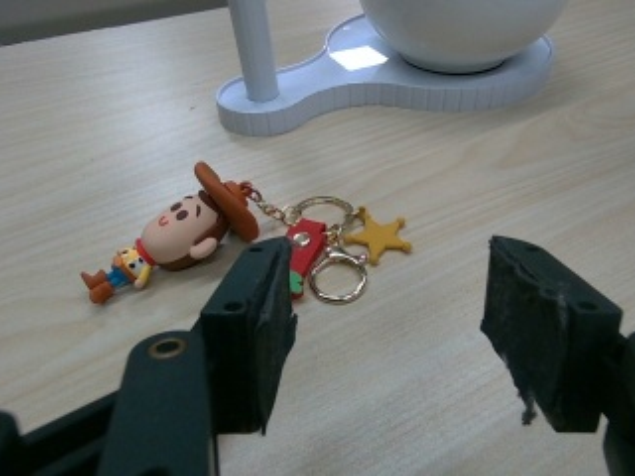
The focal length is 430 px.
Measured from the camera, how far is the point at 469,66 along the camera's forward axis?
0.843 feet

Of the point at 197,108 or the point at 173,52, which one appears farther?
the point at 173,52

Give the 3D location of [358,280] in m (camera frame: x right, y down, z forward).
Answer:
(0.017, 0.017, 0.173)

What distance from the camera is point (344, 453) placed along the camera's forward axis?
12.7 cm

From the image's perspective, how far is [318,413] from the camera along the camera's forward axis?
0.446 ft

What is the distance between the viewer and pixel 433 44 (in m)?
0.245

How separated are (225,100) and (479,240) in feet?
0.570

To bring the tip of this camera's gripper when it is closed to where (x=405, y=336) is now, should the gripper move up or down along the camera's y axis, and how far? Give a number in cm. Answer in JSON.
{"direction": "down", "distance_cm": 2.8}

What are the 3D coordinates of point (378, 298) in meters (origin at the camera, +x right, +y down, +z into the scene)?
(0.024, 0.023, 0.166)

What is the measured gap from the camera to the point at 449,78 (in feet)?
0.871

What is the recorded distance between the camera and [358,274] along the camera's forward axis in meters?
0.175

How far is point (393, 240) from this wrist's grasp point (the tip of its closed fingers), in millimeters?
74

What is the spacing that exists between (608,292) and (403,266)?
0.080 meters

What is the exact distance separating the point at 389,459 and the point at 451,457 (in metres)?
0.018

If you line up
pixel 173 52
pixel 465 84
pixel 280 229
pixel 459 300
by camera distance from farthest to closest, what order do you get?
pixel 173 52 > pixel 465 84 > pixel 280 229 > pixel 459 300

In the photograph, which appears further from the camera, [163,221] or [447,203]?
[447,203]

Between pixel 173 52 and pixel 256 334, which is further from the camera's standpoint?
pixel 173 52

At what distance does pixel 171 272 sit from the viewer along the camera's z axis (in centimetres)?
18.6

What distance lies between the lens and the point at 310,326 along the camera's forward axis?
159mm

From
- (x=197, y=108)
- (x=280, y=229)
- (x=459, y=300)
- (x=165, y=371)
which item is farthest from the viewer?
(x=197, y=108)

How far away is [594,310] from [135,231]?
0.626 feet

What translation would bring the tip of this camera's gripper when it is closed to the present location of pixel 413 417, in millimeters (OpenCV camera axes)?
(10, 49, 20)

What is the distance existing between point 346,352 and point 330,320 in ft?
0.048

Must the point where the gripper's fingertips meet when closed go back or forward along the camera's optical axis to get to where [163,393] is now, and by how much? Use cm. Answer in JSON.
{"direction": "back", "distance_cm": 5.2}

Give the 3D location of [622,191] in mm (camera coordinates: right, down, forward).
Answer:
(151, -23, 200)

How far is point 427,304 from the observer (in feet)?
0.530

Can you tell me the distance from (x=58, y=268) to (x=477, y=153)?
0.210 metres
